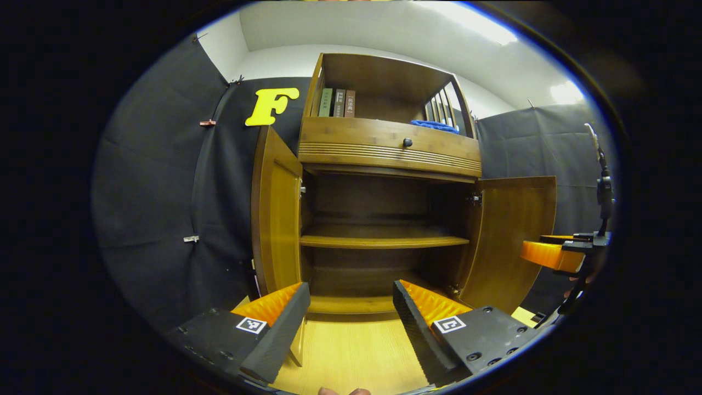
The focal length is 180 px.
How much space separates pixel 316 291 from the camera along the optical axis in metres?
0.613

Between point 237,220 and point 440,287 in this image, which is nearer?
point 440,287

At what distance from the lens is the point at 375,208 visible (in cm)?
81.4

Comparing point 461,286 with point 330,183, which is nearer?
point 461,286

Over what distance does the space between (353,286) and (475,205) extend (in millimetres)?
597

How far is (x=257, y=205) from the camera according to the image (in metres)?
0.156

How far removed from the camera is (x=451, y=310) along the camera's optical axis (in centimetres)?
7.6

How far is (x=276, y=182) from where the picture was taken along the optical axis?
0.711 ft

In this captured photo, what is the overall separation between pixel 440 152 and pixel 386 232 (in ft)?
1.166

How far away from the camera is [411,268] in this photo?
33.35 inches

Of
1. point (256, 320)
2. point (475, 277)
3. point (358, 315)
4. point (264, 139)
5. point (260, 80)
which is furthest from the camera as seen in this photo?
point (260, 80)

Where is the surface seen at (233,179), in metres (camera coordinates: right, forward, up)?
(-0.629, 0.788, 0.131)

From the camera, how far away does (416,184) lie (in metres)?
0.821

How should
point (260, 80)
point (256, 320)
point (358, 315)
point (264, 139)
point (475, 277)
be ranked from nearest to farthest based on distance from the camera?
point (256, 320) → point (264, 139) → point (475, 277) → point (358, 315) → point (260, 80)

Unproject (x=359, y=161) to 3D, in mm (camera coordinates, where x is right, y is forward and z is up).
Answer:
(23, 434, 114)

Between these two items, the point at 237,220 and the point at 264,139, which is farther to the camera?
the point at 237,220

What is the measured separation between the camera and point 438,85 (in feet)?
1.954

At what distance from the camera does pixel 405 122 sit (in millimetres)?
834

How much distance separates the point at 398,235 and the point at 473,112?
1366 mm

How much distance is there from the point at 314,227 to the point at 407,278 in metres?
0.530

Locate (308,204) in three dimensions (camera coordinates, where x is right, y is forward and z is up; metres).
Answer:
(-0.142, 0.585, -0.012)

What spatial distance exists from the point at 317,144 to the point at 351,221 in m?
0.473

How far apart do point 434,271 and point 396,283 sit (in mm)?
696
